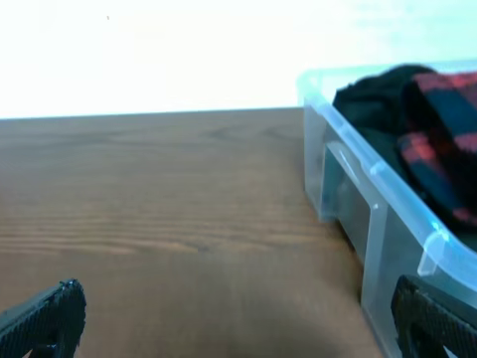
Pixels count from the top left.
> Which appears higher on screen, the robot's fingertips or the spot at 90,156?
the spot at 90,156
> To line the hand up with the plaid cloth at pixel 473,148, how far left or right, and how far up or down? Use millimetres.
147 right; 4 up
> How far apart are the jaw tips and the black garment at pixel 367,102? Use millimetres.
297
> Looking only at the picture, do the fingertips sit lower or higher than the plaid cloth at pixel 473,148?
lower
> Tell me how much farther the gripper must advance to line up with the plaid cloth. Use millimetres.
112
